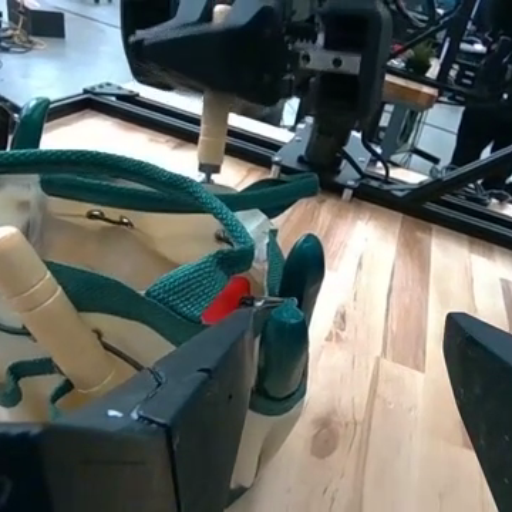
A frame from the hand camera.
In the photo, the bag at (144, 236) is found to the left of the gripper.
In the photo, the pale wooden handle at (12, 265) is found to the left of the gripper.
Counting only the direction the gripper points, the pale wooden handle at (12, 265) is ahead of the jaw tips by 2.8cm.
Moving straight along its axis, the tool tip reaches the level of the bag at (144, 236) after 7.3cm.
